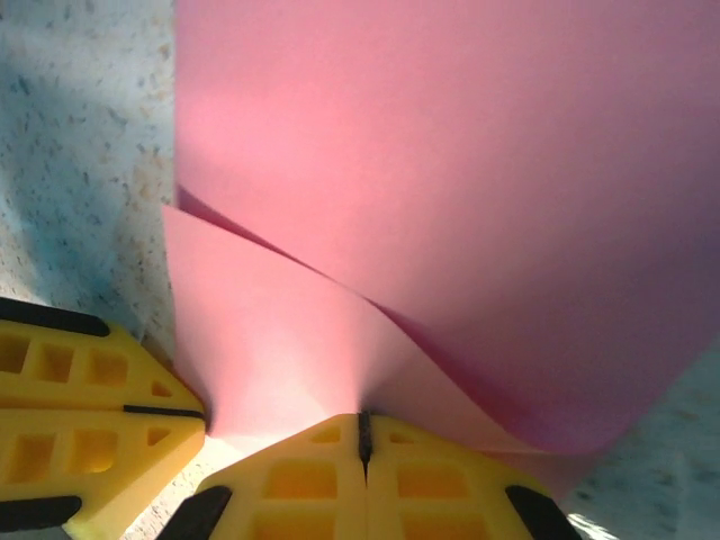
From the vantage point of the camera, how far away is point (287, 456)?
0.072 metres

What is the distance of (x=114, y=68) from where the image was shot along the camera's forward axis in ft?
0.311

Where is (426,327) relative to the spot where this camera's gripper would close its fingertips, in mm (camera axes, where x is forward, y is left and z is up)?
(-17, -10, 25)

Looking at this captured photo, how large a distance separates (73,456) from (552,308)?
0.108 m

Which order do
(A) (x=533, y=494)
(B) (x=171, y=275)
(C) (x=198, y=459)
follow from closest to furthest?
1. (A) (x=533, y=494)
2. (B) (x=171, y=275)
3. (C) (x=198, y=459)

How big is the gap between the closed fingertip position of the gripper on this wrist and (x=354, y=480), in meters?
0.029

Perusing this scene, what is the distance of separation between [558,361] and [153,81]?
9.3cm

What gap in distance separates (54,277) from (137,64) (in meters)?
0.097

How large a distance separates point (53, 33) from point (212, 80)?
52 mm

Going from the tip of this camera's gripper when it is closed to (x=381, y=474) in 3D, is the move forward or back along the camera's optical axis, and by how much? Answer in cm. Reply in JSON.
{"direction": "back", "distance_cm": 2.7}

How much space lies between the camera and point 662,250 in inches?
2.12

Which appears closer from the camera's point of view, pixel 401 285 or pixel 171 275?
pixel 401 285

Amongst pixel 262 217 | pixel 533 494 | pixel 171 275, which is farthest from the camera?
pixel 171 275

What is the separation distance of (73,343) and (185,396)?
0.032m

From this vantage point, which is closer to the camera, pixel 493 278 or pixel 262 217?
pixel 493 278

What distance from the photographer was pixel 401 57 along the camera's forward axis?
6.2 cm

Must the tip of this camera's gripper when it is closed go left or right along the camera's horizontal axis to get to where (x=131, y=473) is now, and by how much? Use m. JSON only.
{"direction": "left", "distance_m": 0.057}

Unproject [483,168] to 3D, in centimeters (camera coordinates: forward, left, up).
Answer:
(6.2, -1.7, 1.5)

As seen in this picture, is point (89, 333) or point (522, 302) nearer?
point (522, 302)

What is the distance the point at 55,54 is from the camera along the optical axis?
0.104 m

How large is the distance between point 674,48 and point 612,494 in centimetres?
6.4

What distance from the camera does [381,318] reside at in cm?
8.0

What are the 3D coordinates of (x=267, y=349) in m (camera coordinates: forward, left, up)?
(0.102, 0.022, -0.017)

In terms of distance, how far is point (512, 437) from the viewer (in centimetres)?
7.5

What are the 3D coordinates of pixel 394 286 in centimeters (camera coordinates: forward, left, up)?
(7.7, -0.6, -0.2)

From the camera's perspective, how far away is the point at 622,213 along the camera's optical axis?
0.055 metres

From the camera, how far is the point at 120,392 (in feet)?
0.374
